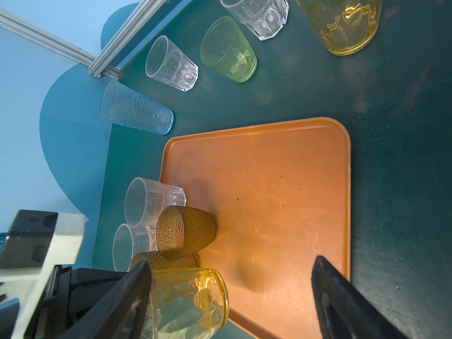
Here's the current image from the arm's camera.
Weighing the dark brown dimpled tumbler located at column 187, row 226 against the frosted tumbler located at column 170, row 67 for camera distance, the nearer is the dark brown dimpled tumbler.
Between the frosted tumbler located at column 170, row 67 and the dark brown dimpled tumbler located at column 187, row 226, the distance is 11.6 in.
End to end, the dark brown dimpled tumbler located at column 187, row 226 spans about 3.8 in.
